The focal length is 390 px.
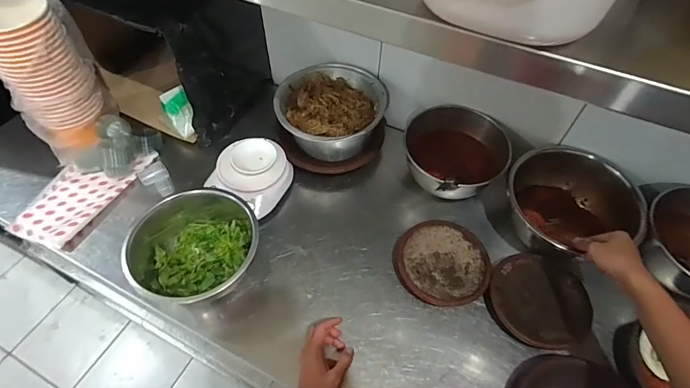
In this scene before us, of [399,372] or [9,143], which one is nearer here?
[399,372]

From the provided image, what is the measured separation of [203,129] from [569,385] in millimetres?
817

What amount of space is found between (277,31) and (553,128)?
671mm

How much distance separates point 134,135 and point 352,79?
1.617 feet

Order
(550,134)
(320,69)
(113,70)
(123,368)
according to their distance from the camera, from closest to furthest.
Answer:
(550,134) → (320,69) → (113,70) → (123,368)

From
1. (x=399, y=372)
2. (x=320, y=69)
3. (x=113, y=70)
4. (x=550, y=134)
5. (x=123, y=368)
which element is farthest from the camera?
(x=123, y=368)

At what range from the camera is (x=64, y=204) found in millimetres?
795

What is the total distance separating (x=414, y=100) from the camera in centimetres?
85.6

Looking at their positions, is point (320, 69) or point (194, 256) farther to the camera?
point (320, 69)

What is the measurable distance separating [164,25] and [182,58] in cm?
6.2

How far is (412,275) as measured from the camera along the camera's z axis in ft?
2.280

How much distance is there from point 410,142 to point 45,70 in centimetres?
69.7

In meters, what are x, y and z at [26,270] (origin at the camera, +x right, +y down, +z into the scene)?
(-1.386, 0.332, 1.677)

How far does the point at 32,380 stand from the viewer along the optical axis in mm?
1431

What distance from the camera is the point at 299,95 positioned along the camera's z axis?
830 millimetres

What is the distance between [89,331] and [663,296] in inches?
70.44

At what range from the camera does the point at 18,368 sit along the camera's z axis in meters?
1.453

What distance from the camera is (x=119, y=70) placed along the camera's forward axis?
3.404ft

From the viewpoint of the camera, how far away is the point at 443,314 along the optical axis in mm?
682

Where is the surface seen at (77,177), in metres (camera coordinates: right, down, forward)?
(-0.577, -0.035, 0.831)

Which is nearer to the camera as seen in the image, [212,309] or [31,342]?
[212,309]

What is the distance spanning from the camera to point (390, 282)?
72.3cm

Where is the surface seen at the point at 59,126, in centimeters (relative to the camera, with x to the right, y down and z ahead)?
(-57.9, -13.8, 78.4)
